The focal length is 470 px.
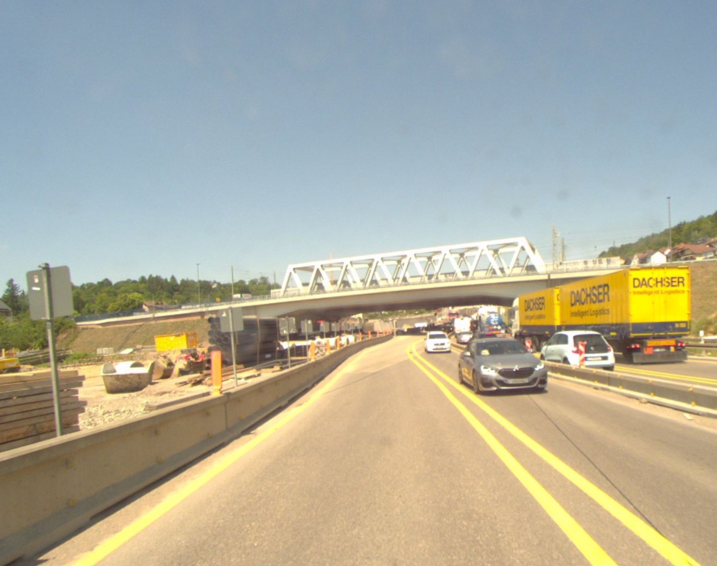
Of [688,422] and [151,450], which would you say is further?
[688,422]

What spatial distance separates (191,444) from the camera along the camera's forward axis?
669cm

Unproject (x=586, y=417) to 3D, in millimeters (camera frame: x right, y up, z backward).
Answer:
(4373, -2530, -8317)

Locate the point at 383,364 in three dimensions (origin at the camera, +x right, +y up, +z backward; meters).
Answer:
(1.51, -4.46, -25.25)

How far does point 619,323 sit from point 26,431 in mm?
19580

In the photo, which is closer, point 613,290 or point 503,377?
point 503,377

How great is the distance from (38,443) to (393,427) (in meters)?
5.89

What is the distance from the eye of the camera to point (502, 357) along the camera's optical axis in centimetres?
1282

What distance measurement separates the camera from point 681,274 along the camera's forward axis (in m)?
17.3

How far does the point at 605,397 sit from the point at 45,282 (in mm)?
10671

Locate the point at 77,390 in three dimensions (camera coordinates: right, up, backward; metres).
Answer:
(-4.90, -1.96, -8.88)

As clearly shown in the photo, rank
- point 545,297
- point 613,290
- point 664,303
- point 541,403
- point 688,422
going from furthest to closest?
point 545,297
point 613,290
point 664,303
point 541,403
point 688,422

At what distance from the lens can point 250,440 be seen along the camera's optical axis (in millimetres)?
8531

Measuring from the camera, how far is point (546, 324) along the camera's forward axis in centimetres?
2772

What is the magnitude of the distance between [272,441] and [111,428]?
6581 mm

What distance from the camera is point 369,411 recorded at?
35.9ft

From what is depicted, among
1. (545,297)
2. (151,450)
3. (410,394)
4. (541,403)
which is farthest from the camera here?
(545,297)

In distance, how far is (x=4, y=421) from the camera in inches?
296

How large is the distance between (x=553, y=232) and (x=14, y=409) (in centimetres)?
7743

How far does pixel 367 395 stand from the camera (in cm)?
1409

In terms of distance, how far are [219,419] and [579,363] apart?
11.7 meters

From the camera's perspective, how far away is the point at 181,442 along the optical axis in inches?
252

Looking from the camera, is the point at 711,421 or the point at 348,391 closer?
the point at 711,421
